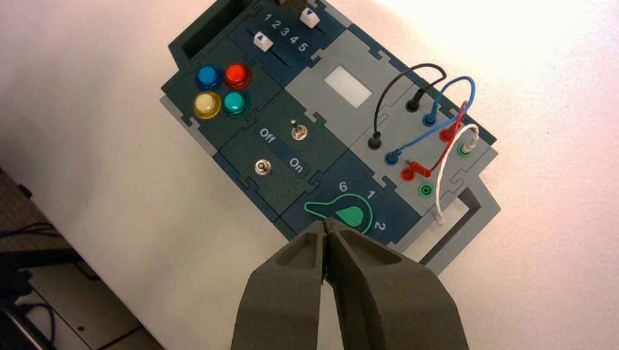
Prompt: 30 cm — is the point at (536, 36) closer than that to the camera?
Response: Nope

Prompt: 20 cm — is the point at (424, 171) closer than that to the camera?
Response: Nope

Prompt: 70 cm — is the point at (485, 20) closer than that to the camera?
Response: Yep

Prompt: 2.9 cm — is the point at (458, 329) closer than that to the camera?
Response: Nope

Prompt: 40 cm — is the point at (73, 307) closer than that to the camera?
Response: Nope

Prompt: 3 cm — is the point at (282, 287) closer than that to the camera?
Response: Nope

